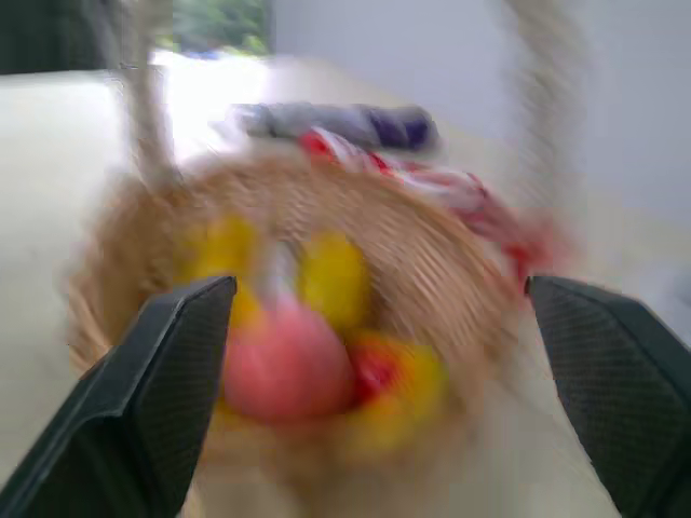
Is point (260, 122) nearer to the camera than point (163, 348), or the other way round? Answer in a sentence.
Point (163, 348) is nearer.
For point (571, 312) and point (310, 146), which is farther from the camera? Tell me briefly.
Point (310, 146), I'd say.
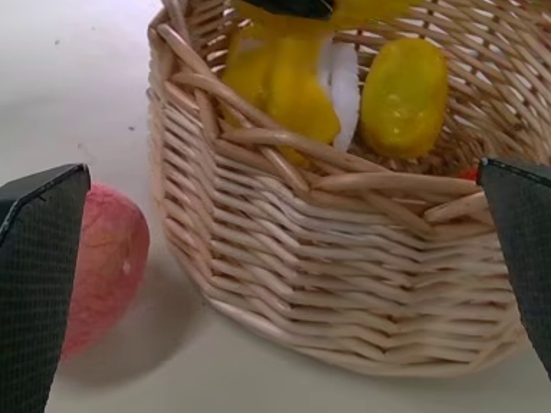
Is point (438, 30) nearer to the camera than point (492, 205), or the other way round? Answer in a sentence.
Point (492, 205) is nearer.
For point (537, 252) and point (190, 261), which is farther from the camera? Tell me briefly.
Point (190, 261), I'd say.
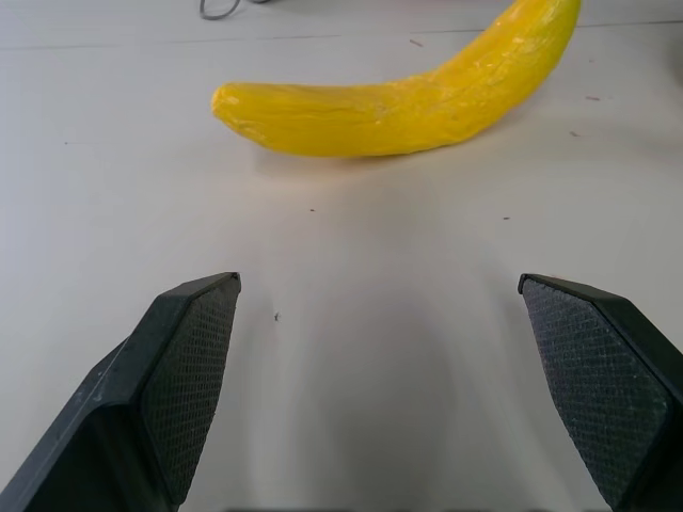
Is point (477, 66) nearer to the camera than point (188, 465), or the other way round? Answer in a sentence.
Point (188, 465) is nearer.
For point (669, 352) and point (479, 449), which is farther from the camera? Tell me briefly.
Point (479, 449), I'd say.
